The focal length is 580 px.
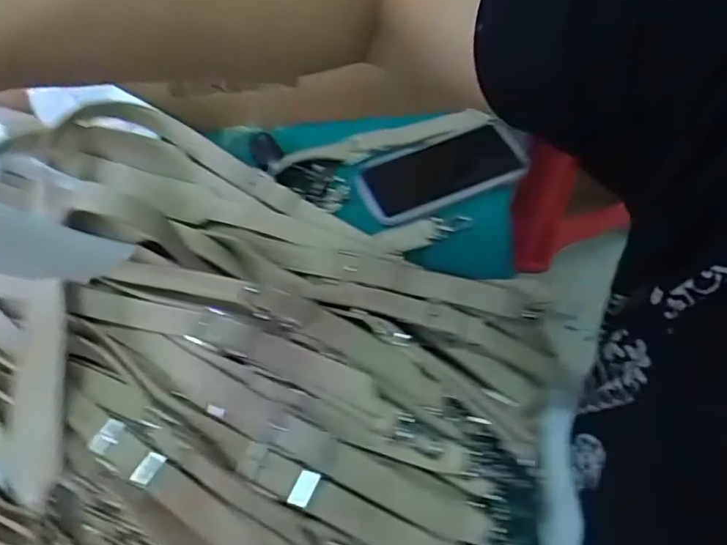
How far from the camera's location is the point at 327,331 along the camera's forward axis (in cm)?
46.1

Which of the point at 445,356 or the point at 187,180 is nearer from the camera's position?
the point at 445,356

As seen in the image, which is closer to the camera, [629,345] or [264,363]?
[629,345]

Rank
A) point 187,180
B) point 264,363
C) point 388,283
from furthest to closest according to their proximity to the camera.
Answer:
1. point 187,180
2. point 388,283
3. point 264,363

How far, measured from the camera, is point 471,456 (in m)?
0.44

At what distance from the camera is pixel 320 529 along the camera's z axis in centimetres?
40.4

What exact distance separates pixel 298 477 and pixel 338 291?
6.14 inches

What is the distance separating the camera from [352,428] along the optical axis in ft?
1.42

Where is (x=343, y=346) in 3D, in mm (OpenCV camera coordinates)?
(-16, 58, 457)

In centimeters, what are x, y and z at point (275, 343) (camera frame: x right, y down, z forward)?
(-6.9, 5.6, 45.4)

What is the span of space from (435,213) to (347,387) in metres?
0.23

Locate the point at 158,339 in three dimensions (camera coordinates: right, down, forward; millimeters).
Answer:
(-172, 56, 483)

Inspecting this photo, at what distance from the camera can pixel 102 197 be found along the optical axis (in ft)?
1.53

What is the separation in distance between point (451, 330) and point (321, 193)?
0.704 feet

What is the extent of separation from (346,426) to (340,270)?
14.6 cm

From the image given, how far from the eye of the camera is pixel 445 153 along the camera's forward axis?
62.8 centimetres

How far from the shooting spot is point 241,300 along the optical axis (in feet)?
1.53

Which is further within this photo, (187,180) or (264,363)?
(187,180)

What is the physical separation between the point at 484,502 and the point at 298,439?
0.481 feet

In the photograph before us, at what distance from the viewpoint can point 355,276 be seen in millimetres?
513

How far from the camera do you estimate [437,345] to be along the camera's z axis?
484 millimetres

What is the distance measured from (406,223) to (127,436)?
318 millimetres

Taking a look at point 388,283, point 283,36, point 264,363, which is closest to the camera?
point 283,36
